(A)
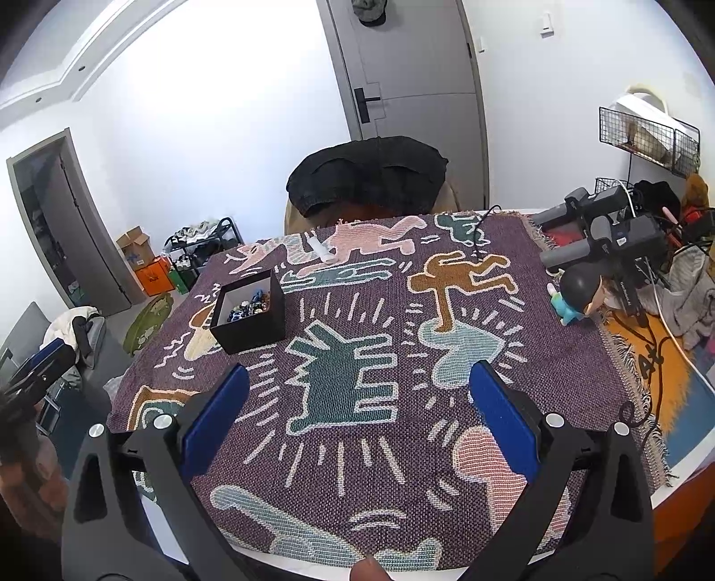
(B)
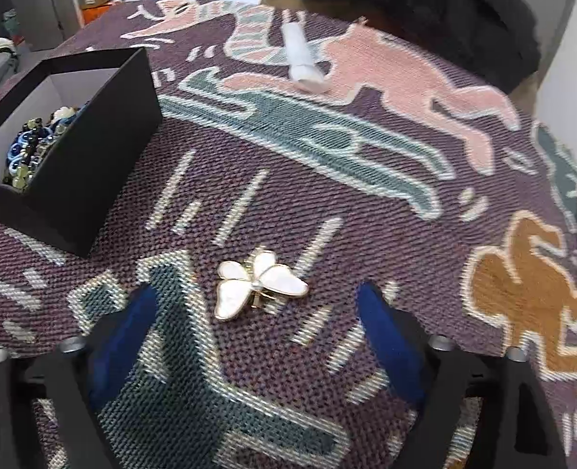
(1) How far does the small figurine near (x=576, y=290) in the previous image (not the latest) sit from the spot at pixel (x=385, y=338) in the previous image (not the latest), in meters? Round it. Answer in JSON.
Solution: {"result_m": 0.26}
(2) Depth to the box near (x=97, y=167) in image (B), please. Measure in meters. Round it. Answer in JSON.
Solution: {"result_m": 0.13}
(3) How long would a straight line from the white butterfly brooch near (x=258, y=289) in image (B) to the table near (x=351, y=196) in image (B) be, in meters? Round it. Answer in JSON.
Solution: {"result_m": 0.08}
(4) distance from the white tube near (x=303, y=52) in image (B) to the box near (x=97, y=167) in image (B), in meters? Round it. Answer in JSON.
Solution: {"result_m": 0.21}
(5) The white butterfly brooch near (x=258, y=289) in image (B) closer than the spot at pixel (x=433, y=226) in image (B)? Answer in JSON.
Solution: {"result": true}
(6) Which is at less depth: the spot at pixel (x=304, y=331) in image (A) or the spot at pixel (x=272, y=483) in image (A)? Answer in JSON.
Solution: {"result": "spot at pixel (x=272, y=483) in image (A)"}
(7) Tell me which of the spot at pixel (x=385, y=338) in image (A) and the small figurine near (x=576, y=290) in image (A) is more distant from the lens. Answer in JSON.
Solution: {"result": "spot at pixel (x=385, y=338) in image (A)"}
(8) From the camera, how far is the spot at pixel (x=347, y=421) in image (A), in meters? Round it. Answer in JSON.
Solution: {"result_m": 0.28}
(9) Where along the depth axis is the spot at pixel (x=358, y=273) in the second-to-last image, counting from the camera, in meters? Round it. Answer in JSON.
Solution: {"result_m": 0.50}
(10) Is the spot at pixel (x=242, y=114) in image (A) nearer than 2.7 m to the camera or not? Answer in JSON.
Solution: {"result": true}
